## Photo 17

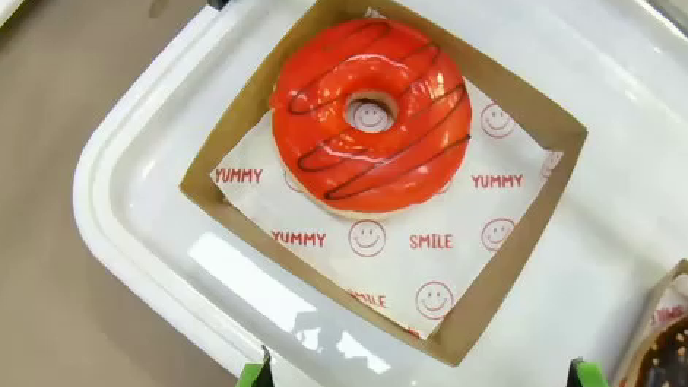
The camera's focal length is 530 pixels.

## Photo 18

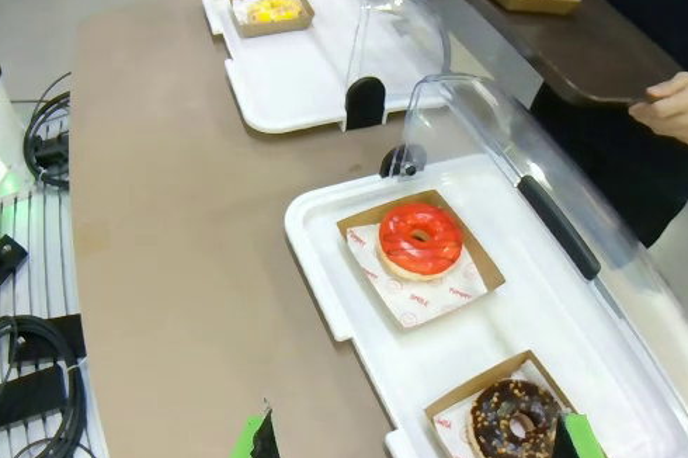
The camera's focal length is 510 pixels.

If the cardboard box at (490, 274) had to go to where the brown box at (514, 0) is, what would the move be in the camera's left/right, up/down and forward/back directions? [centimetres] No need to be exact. Right: 5 cm, up: 34 cm, forward: 2 cm
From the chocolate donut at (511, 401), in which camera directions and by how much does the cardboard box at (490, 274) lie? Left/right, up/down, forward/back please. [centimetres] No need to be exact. Left: 1 cm, up: 12 cm, forward: 9 cm
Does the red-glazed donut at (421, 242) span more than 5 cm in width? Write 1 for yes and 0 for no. 1
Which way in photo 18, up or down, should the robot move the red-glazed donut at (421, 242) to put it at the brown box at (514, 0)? Up
